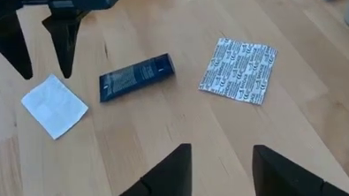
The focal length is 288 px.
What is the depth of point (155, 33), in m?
0.425
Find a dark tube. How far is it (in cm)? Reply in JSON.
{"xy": [136, 77], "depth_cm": 36.4}
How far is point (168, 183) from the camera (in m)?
0.072
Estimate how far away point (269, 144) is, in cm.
32.1
